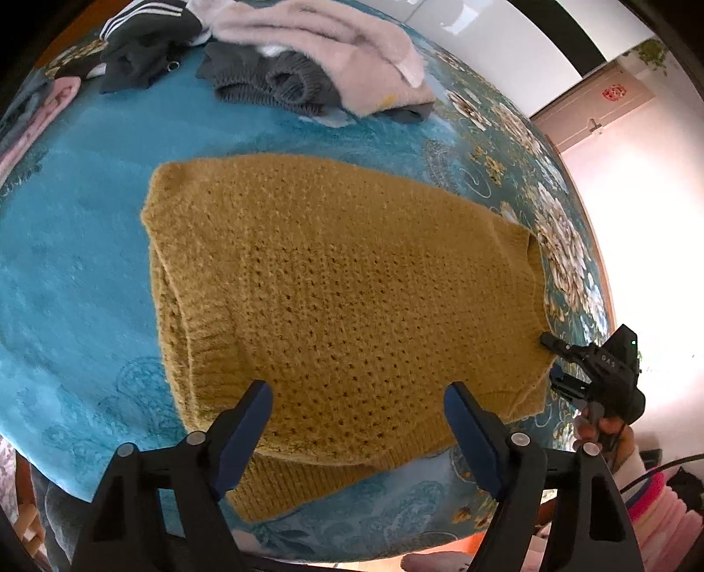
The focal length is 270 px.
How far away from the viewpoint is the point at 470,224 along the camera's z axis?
0.881 feet

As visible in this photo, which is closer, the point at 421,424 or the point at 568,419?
the point at 421,424

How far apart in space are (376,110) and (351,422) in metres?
0.346

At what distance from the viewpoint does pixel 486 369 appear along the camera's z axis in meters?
0.231

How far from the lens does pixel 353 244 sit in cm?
19.8

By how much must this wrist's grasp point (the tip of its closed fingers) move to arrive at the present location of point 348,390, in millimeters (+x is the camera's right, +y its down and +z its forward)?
(-4, 18, 36)

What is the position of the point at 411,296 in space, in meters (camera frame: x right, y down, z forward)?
(0.044, -0.009, 0.210)

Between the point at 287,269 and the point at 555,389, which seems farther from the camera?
the point at 555,389

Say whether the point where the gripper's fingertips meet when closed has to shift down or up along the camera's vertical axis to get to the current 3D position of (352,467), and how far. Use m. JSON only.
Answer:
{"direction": "down", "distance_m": 0.079}

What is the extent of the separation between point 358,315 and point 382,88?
0.286m

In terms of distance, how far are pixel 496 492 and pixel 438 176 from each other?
38.1cm

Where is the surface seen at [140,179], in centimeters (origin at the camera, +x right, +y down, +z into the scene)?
(-19.5, -11.6, 16.5)

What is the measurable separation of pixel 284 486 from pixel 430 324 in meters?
0.164

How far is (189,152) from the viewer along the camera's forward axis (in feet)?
0.635

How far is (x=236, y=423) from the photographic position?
0.079 meters

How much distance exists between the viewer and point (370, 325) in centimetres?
18.6

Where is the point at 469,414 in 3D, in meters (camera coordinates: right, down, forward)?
(0.042, 0.039, 0.087)

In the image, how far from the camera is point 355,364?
0.174 m

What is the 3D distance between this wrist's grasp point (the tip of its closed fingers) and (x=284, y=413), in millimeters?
52

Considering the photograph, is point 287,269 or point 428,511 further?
point 428,511

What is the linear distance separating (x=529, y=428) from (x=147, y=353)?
0.431m

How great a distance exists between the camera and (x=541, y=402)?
0.271m

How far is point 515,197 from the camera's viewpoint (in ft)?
1.486

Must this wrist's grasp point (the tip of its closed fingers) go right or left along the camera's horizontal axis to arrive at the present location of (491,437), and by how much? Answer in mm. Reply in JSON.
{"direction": "right", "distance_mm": 45}

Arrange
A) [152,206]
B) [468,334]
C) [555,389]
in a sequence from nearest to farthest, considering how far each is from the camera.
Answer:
[152,206]
[468,334]
[555,389]

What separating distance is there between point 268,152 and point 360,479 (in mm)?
305

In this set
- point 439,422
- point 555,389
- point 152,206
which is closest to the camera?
point 152,206
